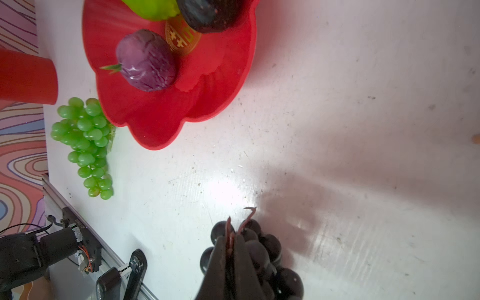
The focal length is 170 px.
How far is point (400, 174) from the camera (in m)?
0.114
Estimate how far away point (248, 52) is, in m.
0.108
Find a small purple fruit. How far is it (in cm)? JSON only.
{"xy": [145, 66], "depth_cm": 17.1}
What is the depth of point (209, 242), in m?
0.209
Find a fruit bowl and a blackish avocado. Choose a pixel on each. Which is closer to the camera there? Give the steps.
Fruit bowl: pixel (214, 69), depth ≈ 17.5 cm
Blackish avocado: pixel (209, 16), depth ≈ 13.1 cm
Compare the depths: 13.1 < 17.5
Closer to the camera: blackish avocado
